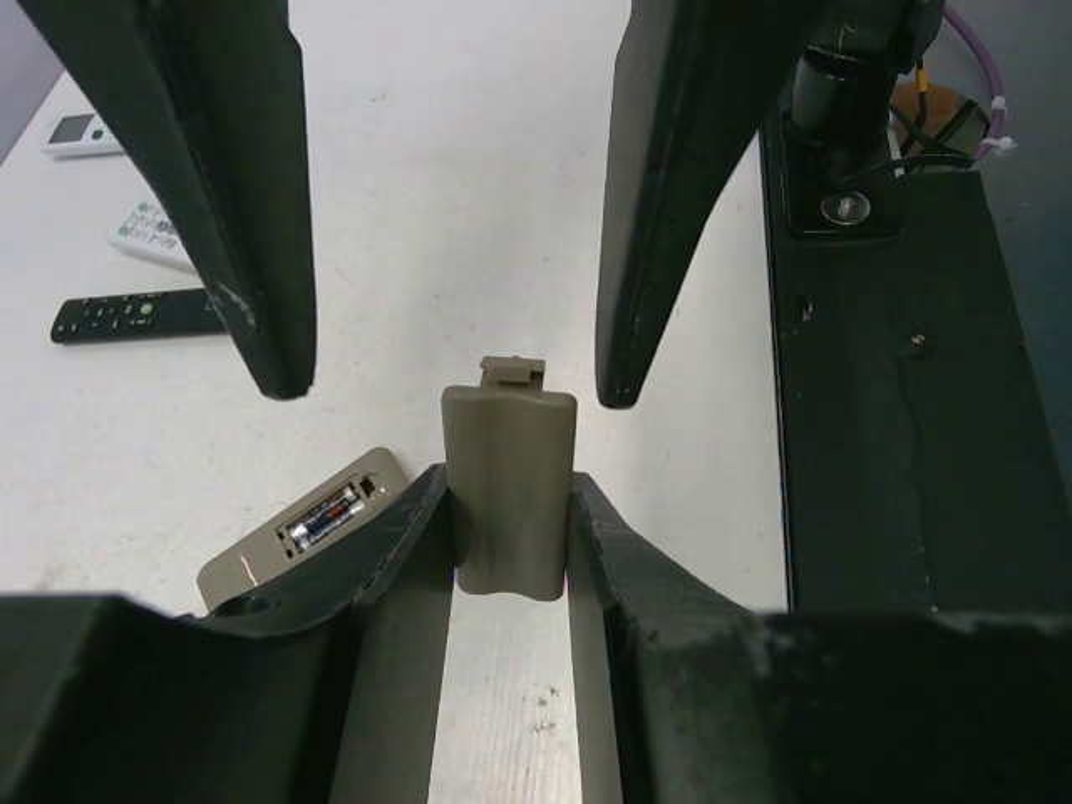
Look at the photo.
<question>Identify the one closer to the camera: the grey-tan battery cover @ (508, 427) or the slim black remote. Reply in plain English.</question>
<answer>the grey-tan battery cover</answer>
<question>Estimate the grey-tan battery cover @ (508, 427)'s real width, not how big it looks in the image. Measure in centimetres. Reply in plain English.</question>
<answer>I'd put it at 2.3 centimeters.</answer>
<question>Range to the remote control @ (146, 235) in centimetres? Reply in plain English.</question>
<answer>Approximately 51.0 centimeters.</answer>
